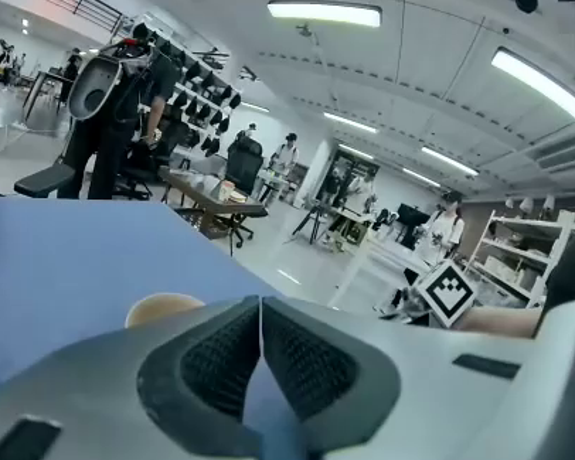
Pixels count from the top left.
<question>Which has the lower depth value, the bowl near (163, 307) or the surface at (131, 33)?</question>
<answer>The bowl near (163, 307).</answer>
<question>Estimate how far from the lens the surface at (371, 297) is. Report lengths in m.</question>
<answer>2.70 metres.</answer>
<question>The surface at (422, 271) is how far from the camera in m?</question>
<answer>1.59 metres.</answer>
